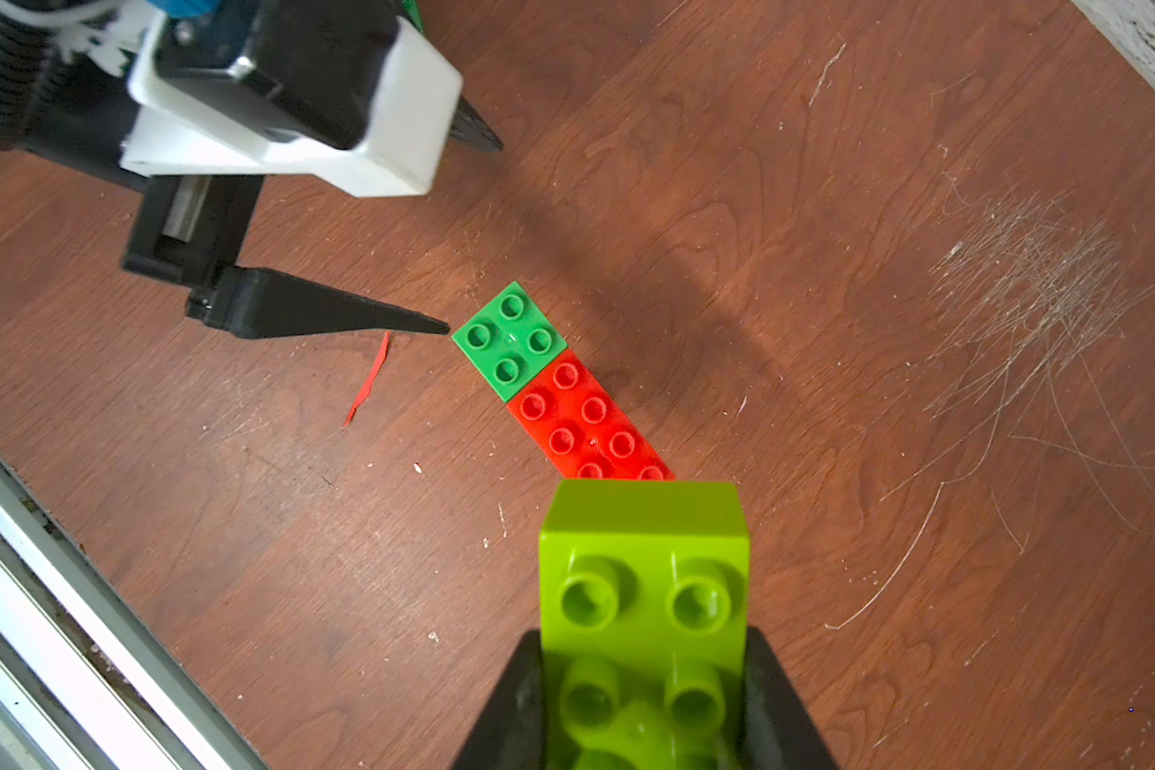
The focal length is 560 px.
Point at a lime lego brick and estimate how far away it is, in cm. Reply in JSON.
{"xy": [642, 547], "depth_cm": 8.6}
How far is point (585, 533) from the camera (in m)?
0.086
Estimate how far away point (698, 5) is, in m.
0.374
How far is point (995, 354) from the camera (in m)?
0.379
